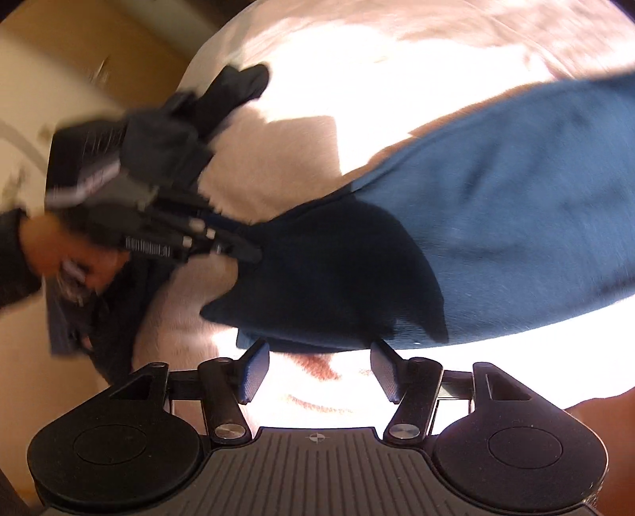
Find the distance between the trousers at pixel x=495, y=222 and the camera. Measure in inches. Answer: Looks like 5.3in.
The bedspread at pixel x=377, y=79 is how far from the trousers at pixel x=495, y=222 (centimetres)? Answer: Roughly 18.2cm in a straight line.
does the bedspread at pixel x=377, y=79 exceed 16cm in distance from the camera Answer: yes
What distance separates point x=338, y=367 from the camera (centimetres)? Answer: 16.0cm, roughly.
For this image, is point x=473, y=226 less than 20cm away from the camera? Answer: yes
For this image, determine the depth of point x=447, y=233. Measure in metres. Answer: Depth: 0.145m.
